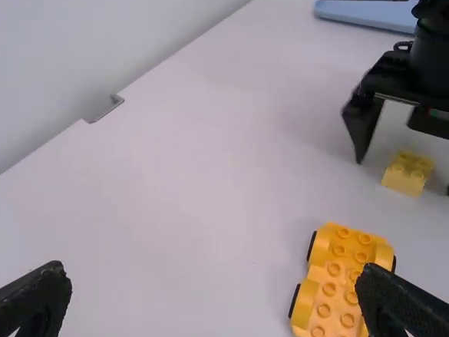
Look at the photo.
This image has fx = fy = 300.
the small yellow block near 407,174 sideways distance from gripper:
Right 177 mm.
the small yellow block near 407,174 offset from the gripper tips along pointing direction:
169 mm.
